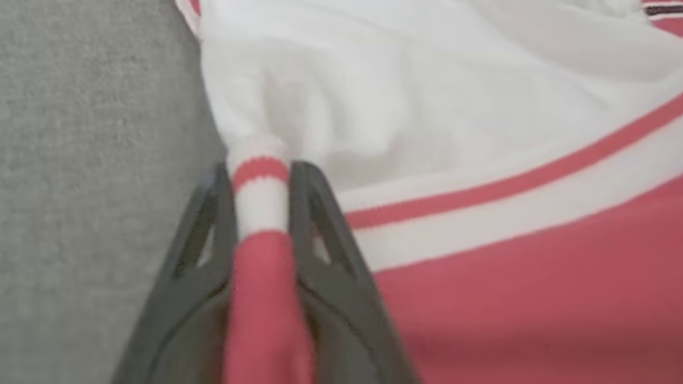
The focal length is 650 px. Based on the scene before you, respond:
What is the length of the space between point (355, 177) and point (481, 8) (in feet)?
0.242

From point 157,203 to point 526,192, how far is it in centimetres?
8.1

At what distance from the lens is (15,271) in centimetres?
12.8

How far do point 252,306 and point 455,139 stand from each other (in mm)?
83

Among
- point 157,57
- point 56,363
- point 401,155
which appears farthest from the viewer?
point 157,57

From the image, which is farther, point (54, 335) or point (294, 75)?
point (294, 75)

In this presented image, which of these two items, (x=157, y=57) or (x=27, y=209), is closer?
(x=27, y=209)

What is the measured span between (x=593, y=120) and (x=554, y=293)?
51mm

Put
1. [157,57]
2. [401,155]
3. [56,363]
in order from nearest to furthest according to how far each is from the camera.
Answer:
[56,363]
[401,155]
[157,57]

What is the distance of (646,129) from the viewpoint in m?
0.158

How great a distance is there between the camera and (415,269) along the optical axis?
0.130 metres

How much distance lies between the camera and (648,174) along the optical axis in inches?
5.98

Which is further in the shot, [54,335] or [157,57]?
[157,57]

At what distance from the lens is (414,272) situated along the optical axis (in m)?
0.129

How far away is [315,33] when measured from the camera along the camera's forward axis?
0.522 ft

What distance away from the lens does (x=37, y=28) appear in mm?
163

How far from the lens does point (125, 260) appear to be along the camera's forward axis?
0.135m

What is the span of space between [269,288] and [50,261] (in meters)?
0.072

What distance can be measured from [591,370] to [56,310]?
0.341ft

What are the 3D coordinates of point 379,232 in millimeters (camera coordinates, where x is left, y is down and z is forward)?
(-7, 8, 133)

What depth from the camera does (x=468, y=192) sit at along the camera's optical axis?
142 millimetres

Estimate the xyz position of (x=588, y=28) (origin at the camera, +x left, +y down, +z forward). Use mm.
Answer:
(-66, -44, 178)

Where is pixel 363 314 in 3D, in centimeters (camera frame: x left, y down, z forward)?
(-0.2, 1.4, 7.7)
